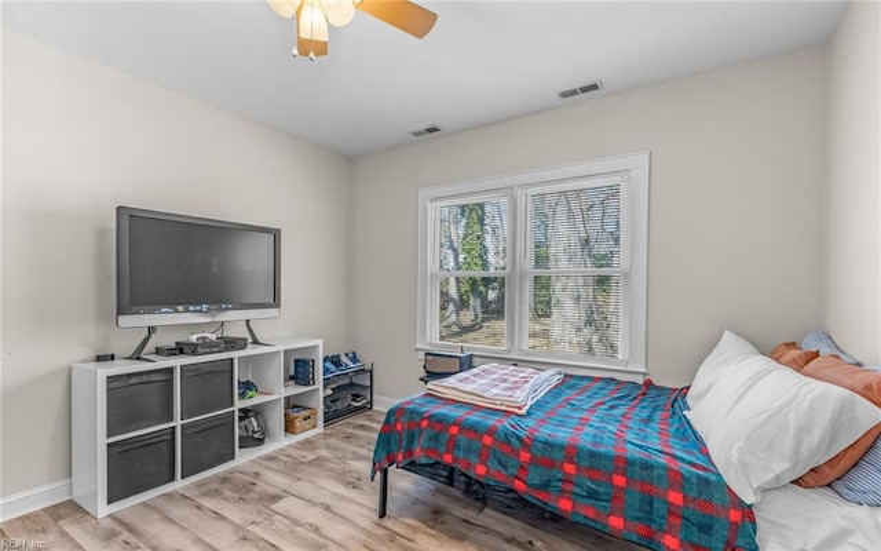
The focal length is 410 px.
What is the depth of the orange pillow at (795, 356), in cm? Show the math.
Endpoints: (770, 354), (819, 356)
Actual size ≈ 22.4 cm
Size in pixels = √((819 - 770)² + (356 - 354)²) = 49 px
Distance = focal length · actual size / size in pixels = 410 · 22.4 / 49 = 187.4 cm
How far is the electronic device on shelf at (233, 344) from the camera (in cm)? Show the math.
Endpoints: (218, 339), (247, 339)
Actual size ≈ 21.1 cm
Size in pixels = 247 - 218 = 29 px
Distance = focal length · actual size / size in pixels = 410 · 21.1 / 29 = 298.3 cm
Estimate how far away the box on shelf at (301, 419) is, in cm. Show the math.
Endpoints: (284, 420), (317, 420)
Actual size ≈ 27.2 cm
Size in pixels = 317 - 284 = 33 px
Distance = focal length · actual size / size in pixels = 410 · 27.2 / 33 = 337.9 cm
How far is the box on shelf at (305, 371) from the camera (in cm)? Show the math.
Endpoints: (303, 357), (303, 385)
Actual size ≈ 23.9 cm
Size in pixels = 385 - 357 = 28 px
Distance = focal length · actual size / size in pixels = 410 · 23.9 / 28 = 350.0 cm
